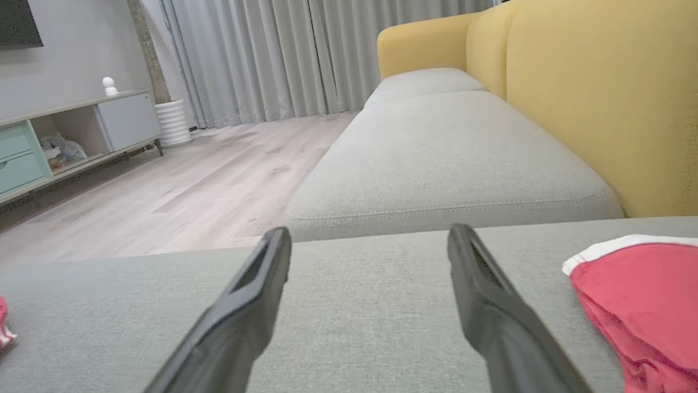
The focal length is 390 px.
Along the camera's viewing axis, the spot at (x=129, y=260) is 19.9 inches out.
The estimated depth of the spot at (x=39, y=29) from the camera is 96.9 inches.
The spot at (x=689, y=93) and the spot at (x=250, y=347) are 23.8 inches apart.
